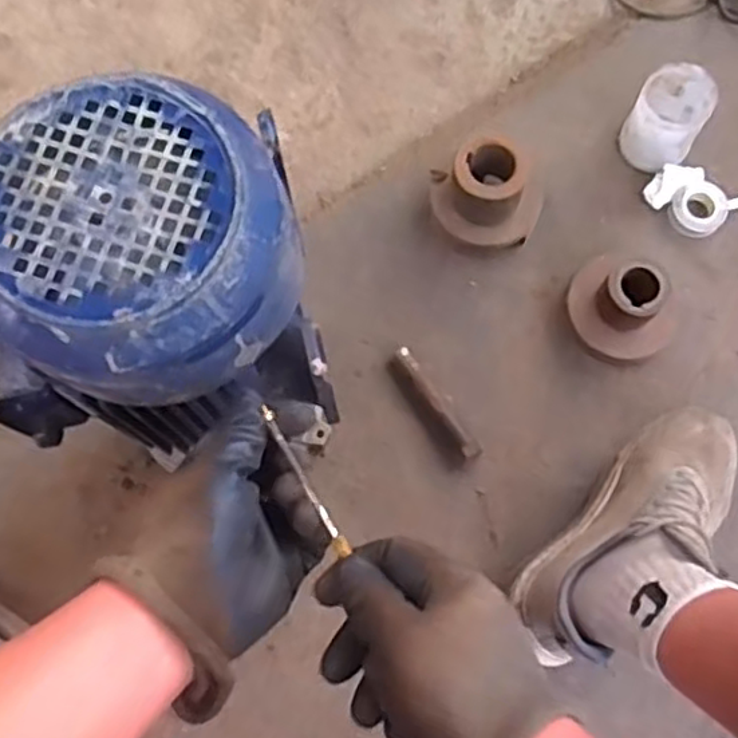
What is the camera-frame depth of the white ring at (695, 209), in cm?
92.5
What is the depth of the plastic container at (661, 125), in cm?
91.9
